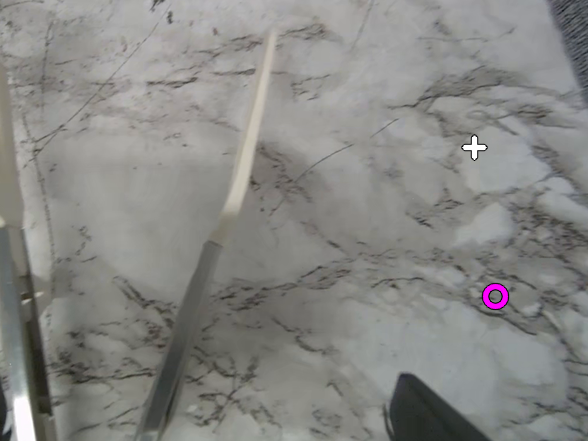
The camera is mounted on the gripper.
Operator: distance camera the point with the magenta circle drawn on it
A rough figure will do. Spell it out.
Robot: twenty-four centimetres
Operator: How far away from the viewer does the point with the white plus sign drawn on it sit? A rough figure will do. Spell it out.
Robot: twenty-seven centimetres
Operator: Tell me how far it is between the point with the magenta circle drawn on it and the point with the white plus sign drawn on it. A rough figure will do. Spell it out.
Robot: eight centimetres
